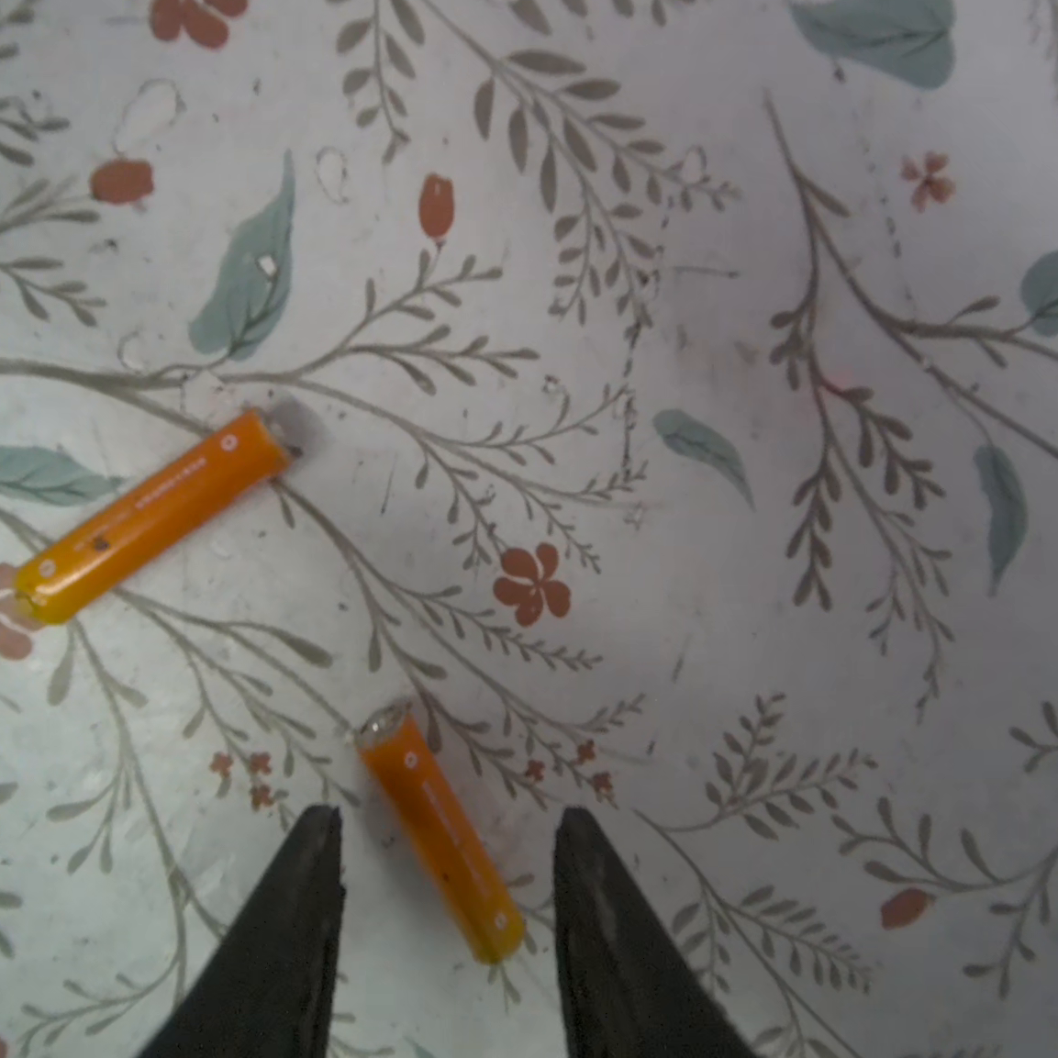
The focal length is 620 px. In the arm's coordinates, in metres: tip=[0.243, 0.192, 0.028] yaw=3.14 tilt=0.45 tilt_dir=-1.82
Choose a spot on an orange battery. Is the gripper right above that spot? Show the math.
Orange battery: at (390, 739)
Spot straight below the gripper: (434, 813)
Error right in the picture ≈ -0.008 m
Error up in the picture ≈ 0.012 m
Picture right, in the arm's axes = (cos(yaw), sin(yaw)) = (cos(3.14), sin(3.14)) = (-1.000, 0.002)
Picture up, in the arm's axes = (-sin(yaw), cos(yaw)) = (-0.002, -1.000)
Move = error right × picture right + error up × picture up = -0.008 × (-1.000, 0.002) + 0.012 × (-0.002, -1.000) = (0.008, -0.012) m
Target = tip + move = (0.243, 0.192) + (0.008, -0.012) = (0.251, 0.180) m
Distance to move = √(0.008² + (-0.012)²) = 0.014 m
Lined up (within 0.02 m)? 0.014 < 0.02, so yes
